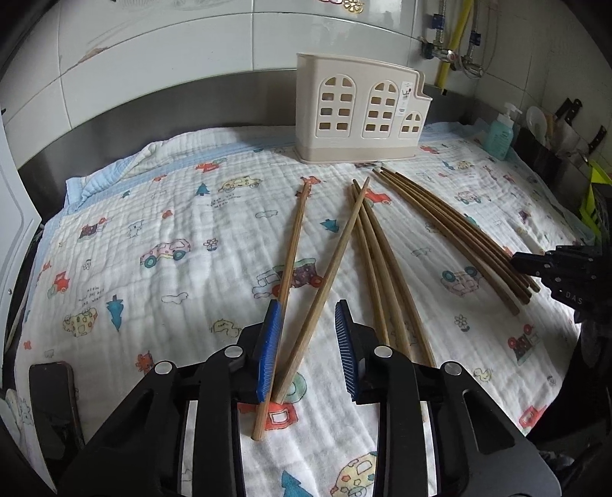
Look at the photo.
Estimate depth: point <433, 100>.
Close to 430 mm.
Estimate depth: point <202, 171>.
Close to 274 mm.
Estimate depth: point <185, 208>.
Close to 224 mm.
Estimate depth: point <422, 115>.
Close to 278 mm.
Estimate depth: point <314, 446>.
Close to 98 mm.
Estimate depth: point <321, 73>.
Close to 206 mm.
